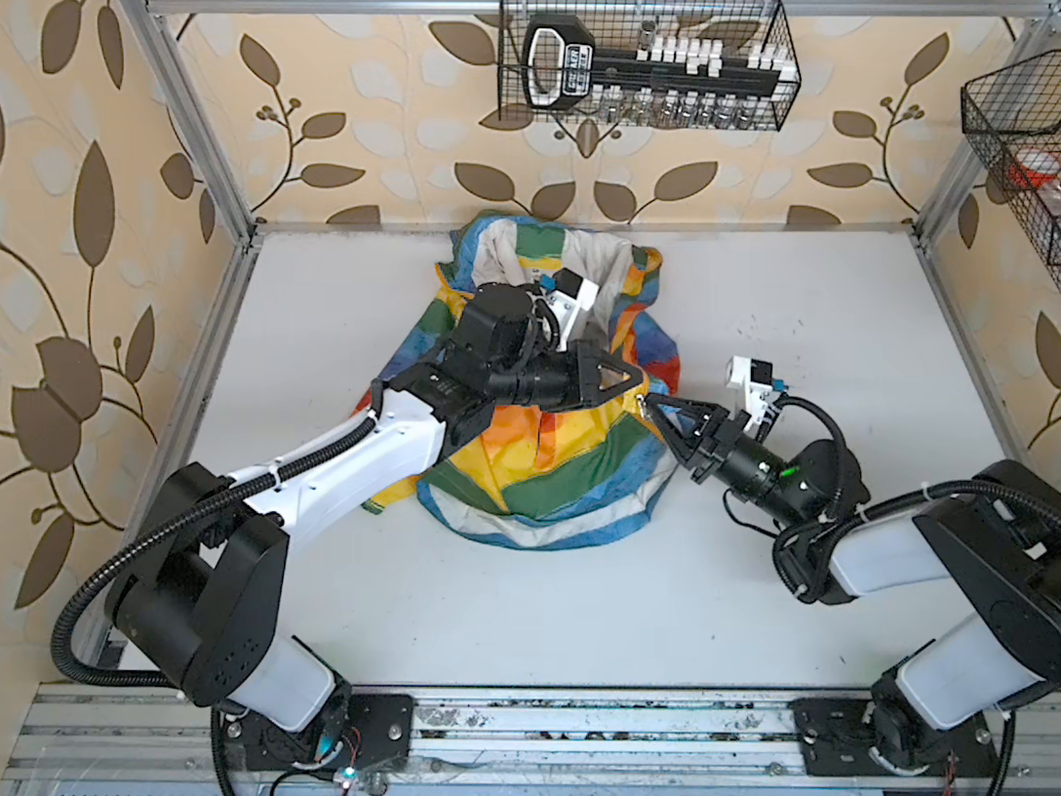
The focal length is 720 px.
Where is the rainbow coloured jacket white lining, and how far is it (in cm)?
(596, 474), 92.4 cm
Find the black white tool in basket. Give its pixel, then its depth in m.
(562, 62), 0.844 m
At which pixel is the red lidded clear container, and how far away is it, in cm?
(1038, 168), 81.9 cm
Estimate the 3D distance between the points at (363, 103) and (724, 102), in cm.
52.8
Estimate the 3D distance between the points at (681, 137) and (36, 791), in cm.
111.7
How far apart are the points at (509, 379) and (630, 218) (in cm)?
62.6
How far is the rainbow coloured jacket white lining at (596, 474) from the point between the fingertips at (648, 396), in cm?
18.3
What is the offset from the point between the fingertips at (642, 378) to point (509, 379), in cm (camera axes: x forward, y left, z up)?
-9.0, 14.0, 0.9
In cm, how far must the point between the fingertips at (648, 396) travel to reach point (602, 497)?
18.5
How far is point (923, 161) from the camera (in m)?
1.16
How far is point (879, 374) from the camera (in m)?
1.04
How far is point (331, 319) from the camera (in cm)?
110.8
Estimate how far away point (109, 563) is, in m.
0.41
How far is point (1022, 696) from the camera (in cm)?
54.6
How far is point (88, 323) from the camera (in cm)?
86.6
